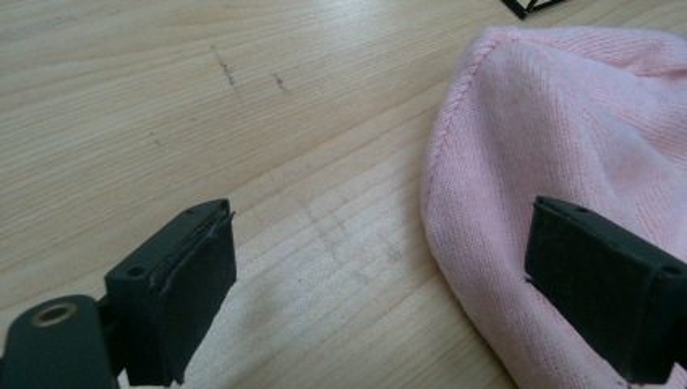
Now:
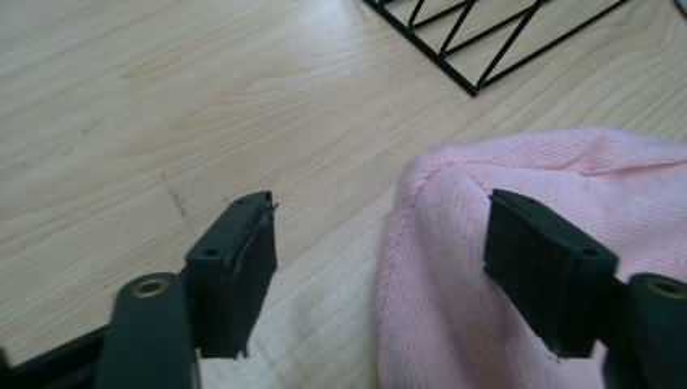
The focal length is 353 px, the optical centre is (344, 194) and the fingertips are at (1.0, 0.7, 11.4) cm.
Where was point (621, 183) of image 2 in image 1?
[673, 84]
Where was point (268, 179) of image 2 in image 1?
[318, 62]
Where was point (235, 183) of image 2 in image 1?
[285, 62]
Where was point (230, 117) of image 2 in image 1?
[282, 4]
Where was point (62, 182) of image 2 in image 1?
[109, 38]
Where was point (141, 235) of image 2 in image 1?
[188, 95]
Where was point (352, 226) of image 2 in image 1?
[399, 112]
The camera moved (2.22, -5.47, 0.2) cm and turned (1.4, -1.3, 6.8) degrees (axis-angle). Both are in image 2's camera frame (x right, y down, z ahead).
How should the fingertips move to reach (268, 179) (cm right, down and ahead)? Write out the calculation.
Match in image 1: (318, 62)
Lens distortion: small
With the camera's turn undone = (318, 62) rotated by (-1.4, 1.3, -6.8) degrees = (311, 75)
Parallax in y = 75 − 179 = -104 px
Pixels from centre = 75 − 194 = -119 px
Depth = (focal length × move down − pixels from centre × move ahead) / parallax = (353 × (-5.47) − (-119) × 0.2) / (-104) = (-1930.91 − (-23.8)) / (-104) = -1907.11 / (-104) = 18.3 cm
Right of the camera = (x − centre x) × depth / focal length = (268 − 344) × 18.3 / 353 = -3.9 cm
Down from the camera = (y − centre y) × depth / focal length = (179 − 194) × 18.3 / 353 = -0.8 cm
From the fingertips = (right, down, depth) − fingertips = (-3.9, -0.8, 18.3) − (1.0, 0.7, 11.4) = (-4.9, -1.5, 6.9) cm
Between the fingers? no
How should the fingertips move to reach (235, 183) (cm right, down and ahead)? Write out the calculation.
Match in image 1: (285, 62)
Lens distortion: small
With the camera's turn undone = (285, 62) rotated by (-1.4, 1.3, -6.8) degrees = (279, 80)
Parallax in y = 80 − 183 = -103 px
Pixels from centre = 80 − 194 = -114 px
Depth = (focal length × move down − pixels from centre × move ahead) / parallax = (353 × (-5.47) − (-114) × 0.2) / (-103) = (-1930.91 − (-22.8)) / (-103) = -1908.11 / (-103) = 18.5 cm
Right of the camera = (x − centre x) × depth / focal length = (235 − 344) × 18.5 / 353 = -5.7 cm
Down from the camera = (y − centre y) × depth / focal length = (183 − 194) × 18.5 / 353 = -0.6 cm
From the fingertips = (right, down, depth) − fingertips = (-5.7, -0.6, 18.5) − (1.0, 0.7, 11.4) = (-6.7, -1.3, 7.1) cm
Between the fingers? no
